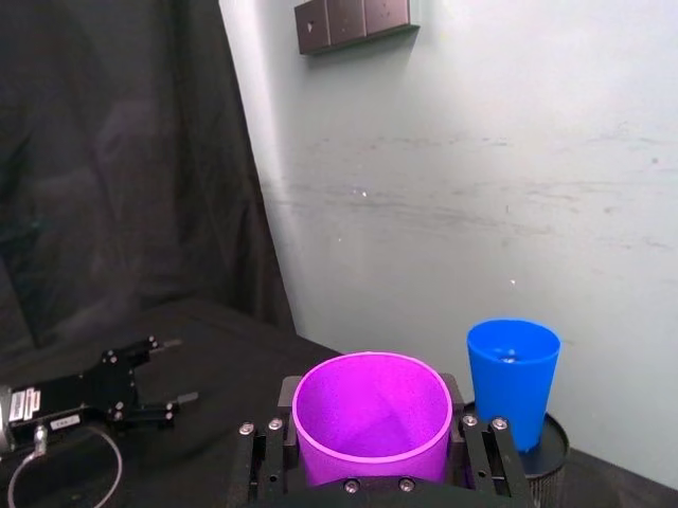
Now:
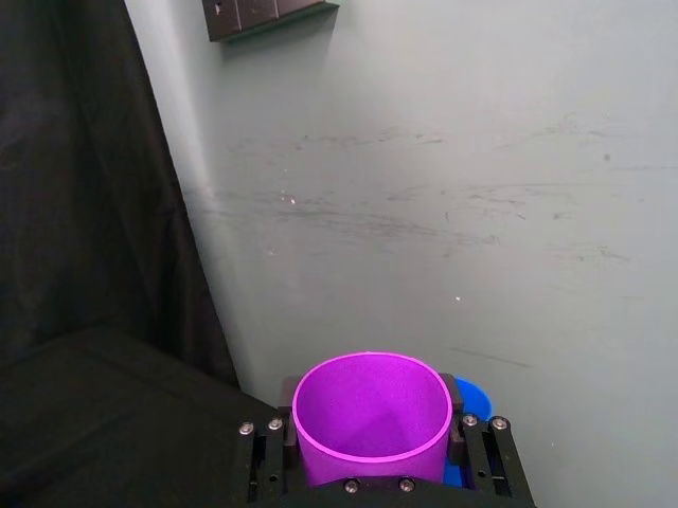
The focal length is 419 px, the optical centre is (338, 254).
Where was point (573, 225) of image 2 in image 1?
[622, 219]
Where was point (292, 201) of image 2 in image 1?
[364, 194]
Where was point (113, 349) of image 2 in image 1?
[211, 315]
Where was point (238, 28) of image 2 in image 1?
[328, 43]
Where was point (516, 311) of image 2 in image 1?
[566, 294]
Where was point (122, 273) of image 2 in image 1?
[212, 252]
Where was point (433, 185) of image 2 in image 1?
[496, 182]
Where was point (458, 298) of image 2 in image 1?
[513, 282]
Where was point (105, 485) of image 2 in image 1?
[235, 407]
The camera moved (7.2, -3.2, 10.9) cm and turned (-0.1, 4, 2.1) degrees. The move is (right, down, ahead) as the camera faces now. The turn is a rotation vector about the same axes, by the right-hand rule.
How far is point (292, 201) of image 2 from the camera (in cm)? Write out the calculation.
Same point in image 1: (364, 194)
Lens distortion: small
Without the rotation = (364, 194) rotated by (0.1, -4, -2.1) degrees = (332, 193)
Shift in x = 332 - 292 = 40 px
Pixels from centre = 332 - 338 = -6 px
Depth = (focal length * move right - pixels from centre * move ahead) / shift = (419 * 7.2 - (-6) * 10.9) / 40 = (3016.8 - (-65.4)) / 40 = 3082.2 / 40 = 77.1 cm
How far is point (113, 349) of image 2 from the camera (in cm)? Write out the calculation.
Same point in image 1: (211, 315)
Lens distortion: small
Without the rotation = (211, 315) rotated by (0.1, -4, -2.1) degrees = (181, 321)
Shift in x = 181 - 113 = 68 px
Pixels from centre = 181 - 338 = -157 px
Depth = (focal length * move right - pixels from centre * move ahead) / shift = (419 * 7.2 - (-157) * 10.9) / 68 = (3016.8 - (-1711.3)) / 68 = 4728.1 / 68 = 69.5 cm
